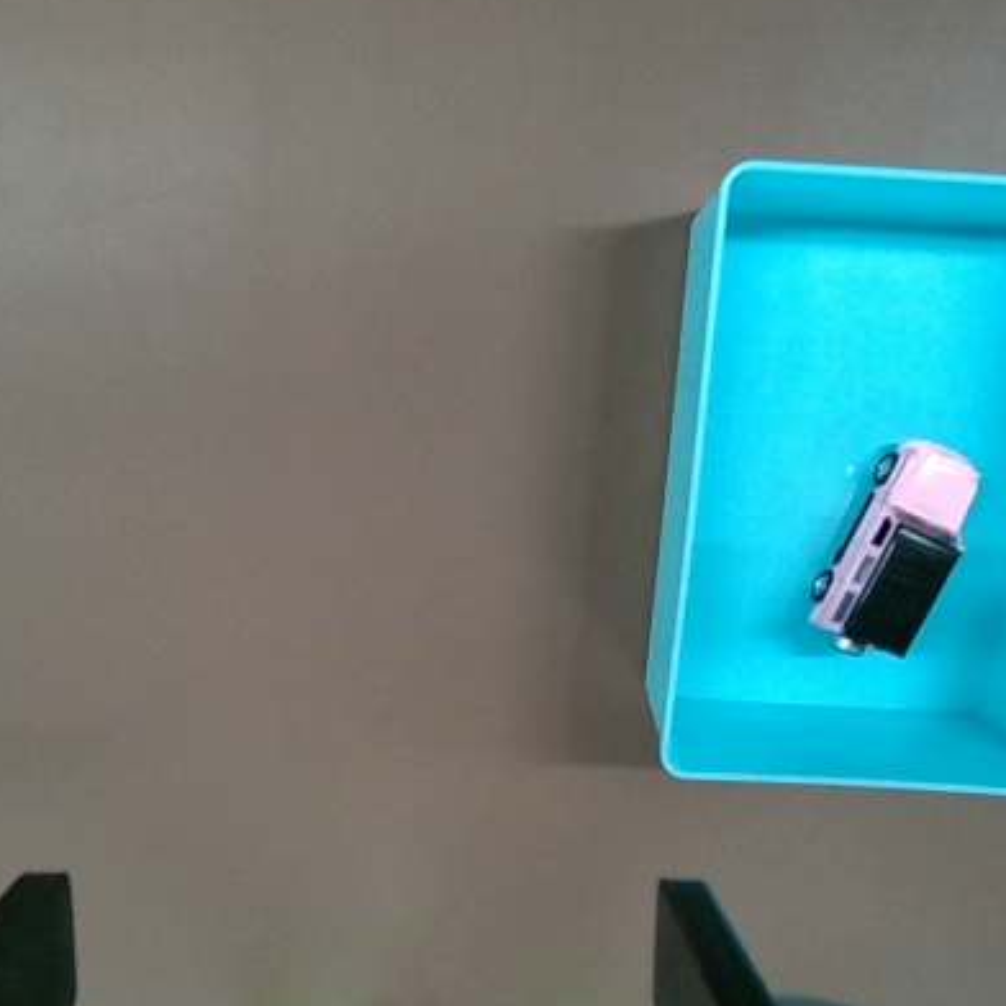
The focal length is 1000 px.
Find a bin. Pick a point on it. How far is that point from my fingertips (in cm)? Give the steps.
Where the fingertips would meet: pixel (375, 901), depth ≈ 16.4 cm
Bin: pixel (686, 486), depth ≈ 51.9 cm
Forward = object depth - fingertip depth = 51.9 - 16.4 = 35.5 cm
Right of the fingertips ≈ 13.9 cm
Down from the fingertips ≈ -8.8 cm
Total distance = sqrt(forward^2 + right^2 + down^2) = sqrt(35.5^2 + 13.9^2 + (-8.8)^2) = 39.1 cm
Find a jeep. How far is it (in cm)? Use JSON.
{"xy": [889, 550], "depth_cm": 55.5}
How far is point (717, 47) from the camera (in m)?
0.556
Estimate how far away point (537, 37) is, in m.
0.558
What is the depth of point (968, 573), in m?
0.599
